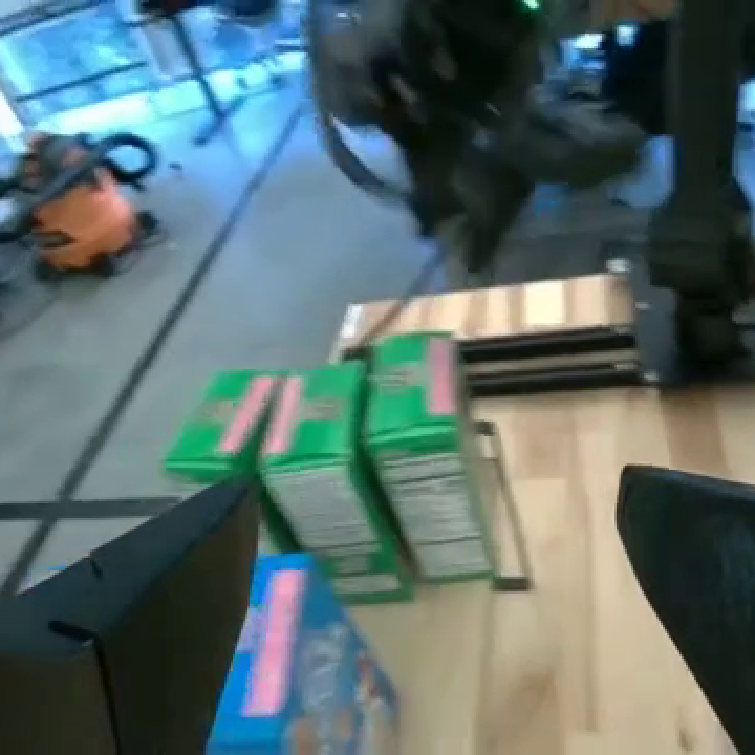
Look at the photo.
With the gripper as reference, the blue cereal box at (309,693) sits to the left.
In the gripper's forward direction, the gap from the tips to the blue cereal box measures 3.8 inches.
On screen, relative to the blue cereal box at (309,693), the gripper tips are higher.
